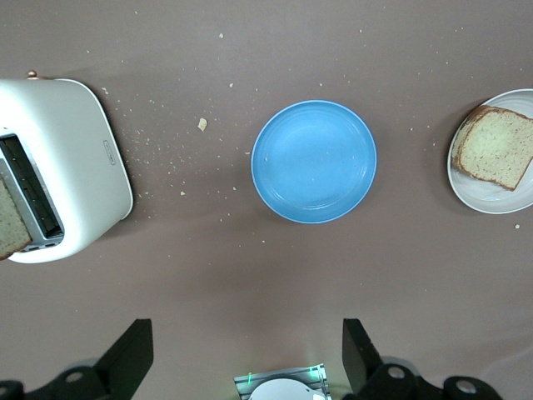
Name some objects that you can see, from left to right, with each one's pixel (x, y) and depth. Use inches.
- bread slice: [14, 235]; 15.1 in
- white toaster: [62, 166]; 14.9 in
- bread crumb: [202, 123]; 20.1 in
- blue plate: [315, 161]; 20.7 in
- white plate: [483, 197]; 21.3 in
- bread slice: [493, 144]; 19.2 in

